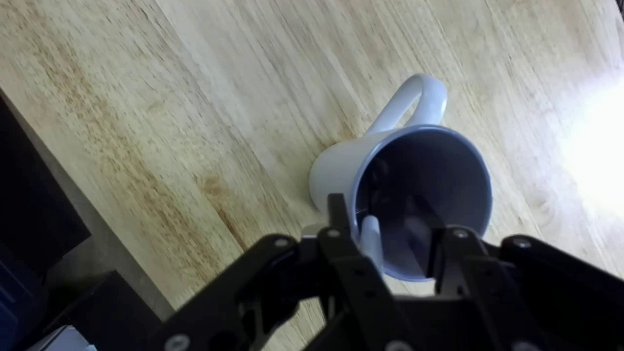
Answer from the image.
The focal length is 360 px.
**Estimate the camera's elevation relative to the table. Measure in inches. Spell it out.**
Twelve inches

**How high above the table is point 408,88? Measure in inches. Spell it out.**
Three inches

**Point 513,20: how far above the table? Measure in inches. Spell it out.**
Zero inches

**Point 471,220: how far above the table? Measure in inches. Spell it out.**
Five inches

